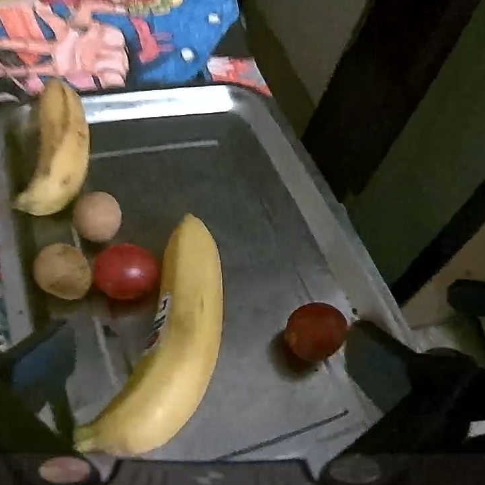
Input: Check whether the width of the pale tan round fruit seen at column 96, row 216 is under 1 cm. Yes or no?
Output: No.
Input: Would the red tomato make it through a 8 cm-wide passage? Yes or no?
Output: Yes.
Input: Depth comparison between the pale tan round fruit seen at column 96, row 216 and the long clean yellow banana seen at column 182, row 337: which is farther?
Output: The pale tan round fruit.
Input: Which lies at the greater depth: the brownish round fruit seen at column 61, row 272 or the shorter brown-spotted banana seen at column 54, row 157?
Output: The shorter brown-spotted banana.
